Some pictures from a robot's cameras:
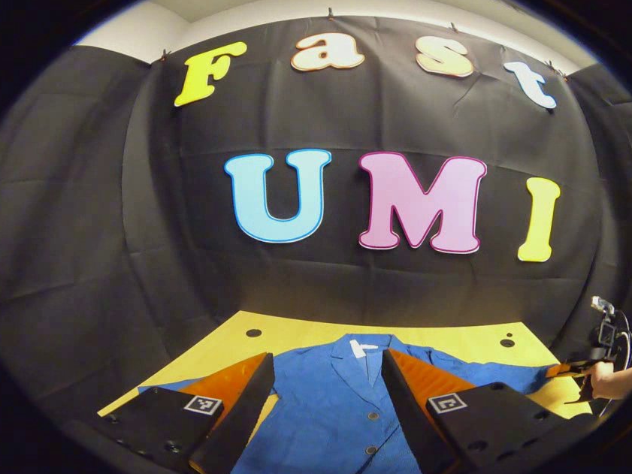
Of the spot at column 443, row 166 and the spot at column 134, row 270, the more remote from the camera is the spot at column 134, row 270.
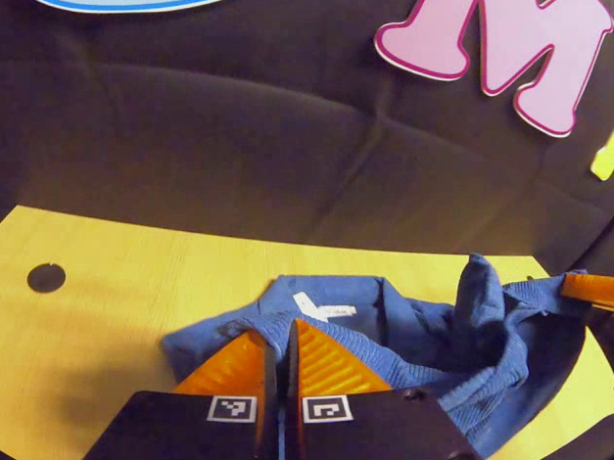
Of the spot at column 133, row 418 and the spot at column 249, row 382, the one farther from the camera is the spot at column 249, row 382.
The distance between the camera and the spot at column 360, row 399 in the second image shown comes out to 8 cm.
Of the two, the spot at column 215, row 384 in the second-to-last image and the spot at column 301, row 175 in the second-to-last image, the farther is the spot at column 301, row 175 in the second-to-last image.
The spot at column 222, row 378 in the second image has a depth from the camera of 10 cm.
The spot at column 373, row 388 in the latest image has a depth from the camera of 9 cm.
